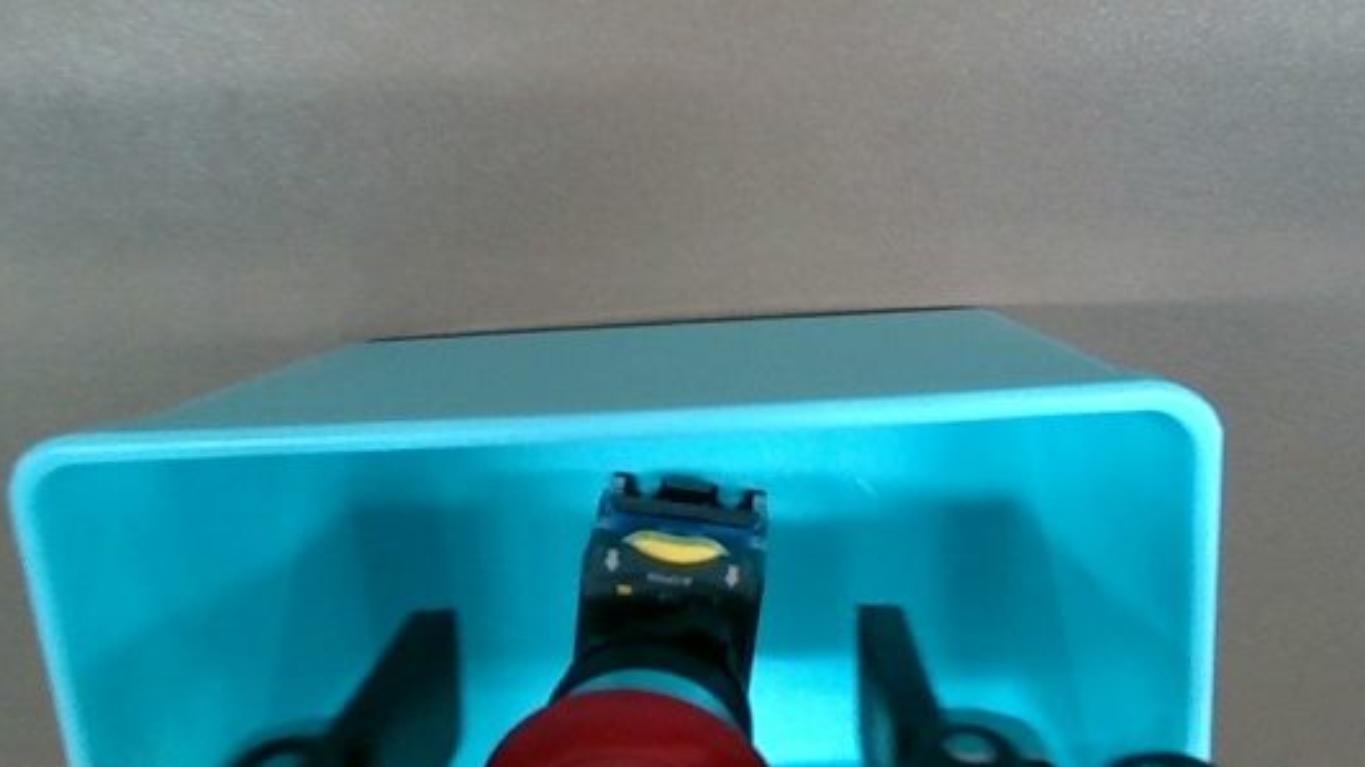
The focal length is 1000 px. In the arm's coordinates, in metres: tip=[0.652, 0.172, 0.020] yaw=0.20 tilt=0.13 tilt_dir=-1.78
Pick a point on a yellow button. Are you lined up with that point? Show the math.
Yellow button: at (681, 550)
Going straight down, the gripper lands at: (675, 569)
Gap right in the image ≈ 0.006 m
Gap up in the image ≈ 0.024 m
Image right, in the arm's axes = (cos(yaw), sin(yaw)) = (cos(0.20), sin(0.20)) = (0.980, 0.199)
Image up, in the arm's axes = (-sin(yaw), cos(yaw)) = (-0.199, 0.980)
Move = gap right × image right + gap up × image up = 0.006 × (0.980, 0.199) + 0.024 × (-0.199, 0.980) = (0.001, 0.025) m
New position = tip + move = (0.652, 0.172) + (0.001, 0.025) = (0.653, 0.197) m
Distance to move = √(0.001² + 0.025²) = 0.025 m
Lined up (within 0.02 m)? 0.025 ≥ 0.02, so no
